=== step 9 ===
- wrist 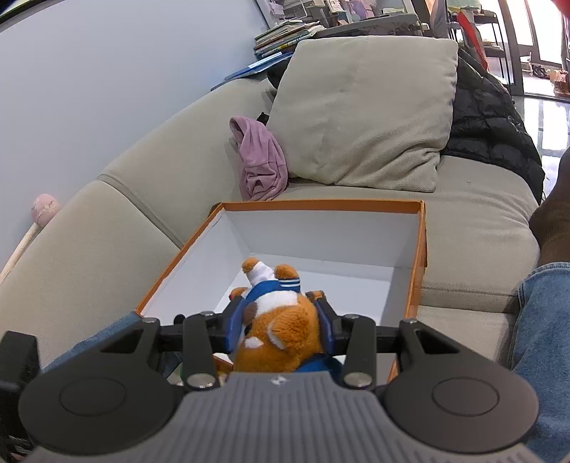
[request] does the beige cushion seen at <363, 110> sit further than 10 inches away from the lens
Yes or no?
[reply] Yes.
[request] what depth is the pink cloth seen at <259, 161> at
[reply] About 22.1 inches.
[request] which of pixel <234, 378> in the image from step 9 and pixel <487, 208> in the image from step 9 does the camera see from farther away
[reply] Pixel <487, 208> in the image from step 9.
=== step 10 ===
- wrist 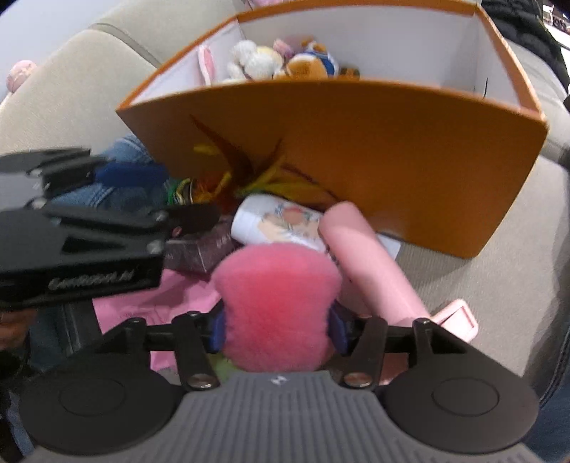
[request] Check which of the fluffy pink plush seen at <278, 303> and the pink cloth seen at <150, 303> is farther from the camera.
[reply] The pink cloth.
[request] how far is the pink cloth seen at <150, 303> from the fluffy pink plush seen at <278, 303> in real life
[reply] About 4.1 inches.
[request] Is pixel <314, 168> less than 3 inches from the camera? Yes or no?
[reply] No.
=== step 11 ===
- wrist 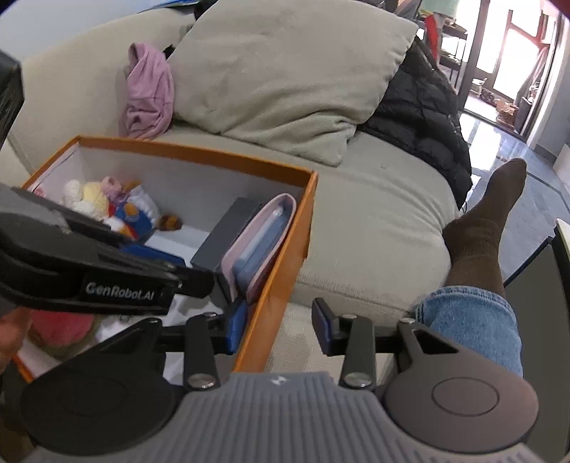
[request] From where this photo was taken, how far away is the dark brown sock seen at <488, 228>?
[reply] About 11.7 inches.
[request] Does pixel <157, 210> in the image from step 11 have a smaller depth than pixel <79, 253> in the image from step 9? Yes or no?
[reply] Yes.
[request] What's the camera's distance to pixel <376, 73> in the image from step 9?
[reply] About 18.2 inches.
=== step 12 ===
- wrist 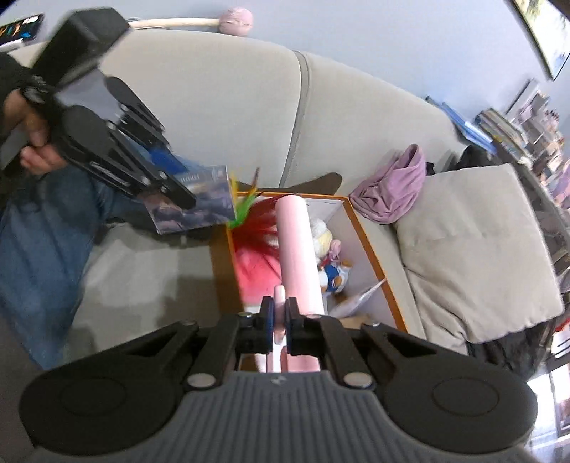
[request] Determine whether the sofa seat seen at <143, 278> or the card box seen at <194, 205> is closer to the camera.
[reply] The card box.
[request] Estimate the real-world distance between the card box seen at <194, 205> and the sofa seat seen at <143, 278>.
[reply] About 7.8 inches.
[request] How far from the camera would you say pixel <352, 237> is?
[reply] About 16.8 inches.
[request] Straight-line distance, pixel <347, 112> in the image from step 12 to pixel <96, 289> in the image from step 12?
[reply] About 23.2 inches.
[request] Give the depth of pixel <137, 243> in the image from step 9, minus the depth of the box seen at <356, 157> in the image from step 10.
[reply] 13.1 inches.
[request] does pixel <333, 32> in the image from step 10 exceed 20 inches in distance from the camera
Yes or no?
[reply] No.
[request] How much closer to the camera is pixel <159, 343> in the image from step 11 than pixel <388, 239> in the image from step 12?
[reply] 19.9 inches.
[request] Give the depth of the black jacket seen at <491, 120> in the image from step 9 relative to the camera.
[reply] About 15.8 inches.
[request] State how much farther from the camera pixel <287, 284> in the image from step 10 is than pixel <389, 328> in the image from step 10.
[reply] About 1.0 inches.
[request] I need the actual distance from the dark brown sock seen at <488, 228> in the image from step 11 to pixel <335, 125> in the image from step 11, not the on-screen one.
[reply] About 10.8 inches.
